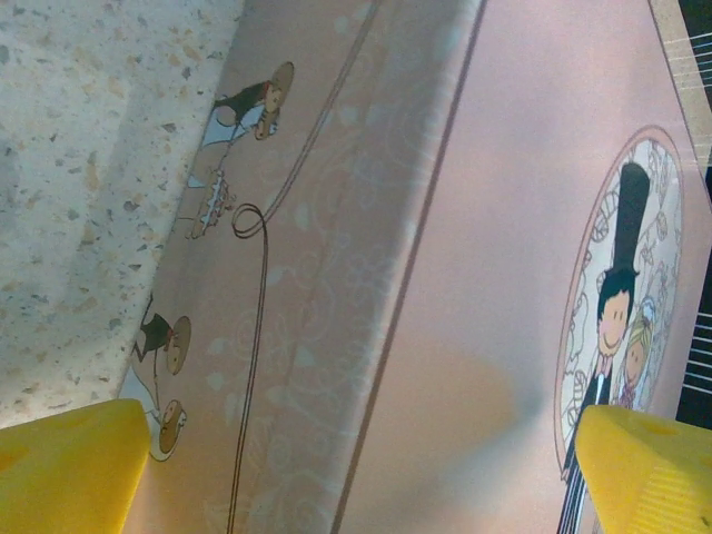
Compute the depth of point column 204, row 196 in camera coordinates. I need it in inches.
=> 4.4 in
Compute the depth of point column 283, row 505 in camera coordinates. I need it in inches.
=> 2.5 in
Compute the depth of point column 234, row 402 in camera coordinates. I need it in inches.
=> 3.1 in
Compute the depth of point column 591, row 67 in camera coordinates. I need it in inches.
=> 3.7 in
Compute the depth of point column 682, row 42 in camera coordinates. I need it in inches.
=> 17.6 in
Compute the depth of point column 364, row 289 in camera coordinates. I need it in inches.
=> 2.5 in
